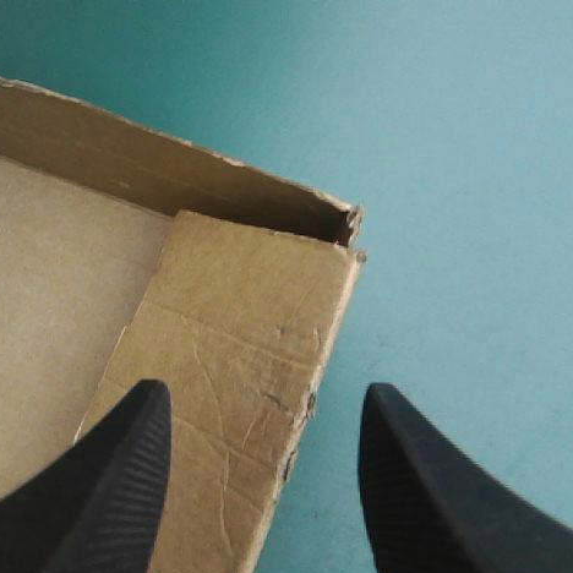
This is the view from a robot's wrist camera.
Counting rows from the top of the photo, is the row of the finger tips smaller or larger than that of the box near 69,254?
larger

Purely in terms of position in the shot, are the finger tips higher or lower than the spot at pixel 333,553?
higher

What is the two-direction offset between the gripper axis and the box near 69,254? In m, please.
0.104 left; 0.036 down

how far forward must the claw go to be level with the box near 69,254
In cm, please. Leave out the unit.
20.2

